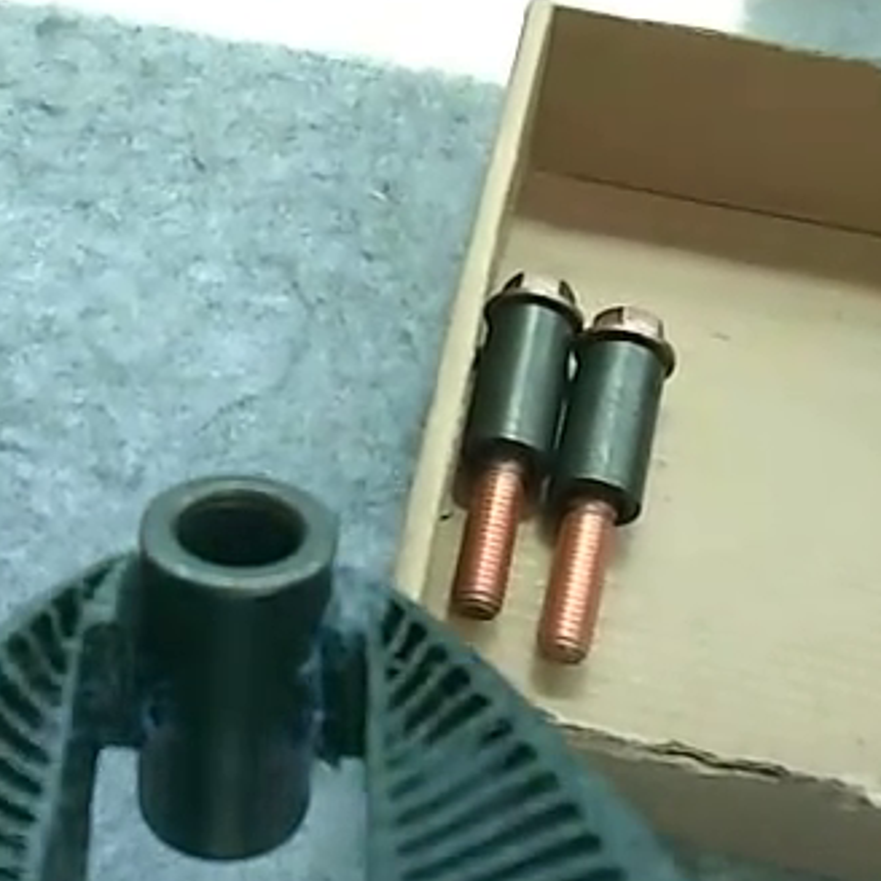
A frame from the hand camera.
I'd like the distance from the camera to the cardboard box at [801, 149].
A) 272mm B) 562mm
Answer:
A
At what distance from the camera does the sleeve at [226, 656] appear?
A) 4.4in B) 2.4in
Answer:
A
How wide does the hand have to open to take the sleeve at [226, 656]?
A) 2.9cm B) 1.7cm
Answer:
B
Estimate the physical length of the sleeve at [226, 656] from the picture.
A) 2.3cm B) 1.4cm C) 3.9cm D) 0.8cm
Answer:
C
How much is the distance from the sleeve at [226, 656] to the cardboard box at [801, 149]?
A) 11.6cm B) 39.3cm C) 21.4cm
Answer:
C
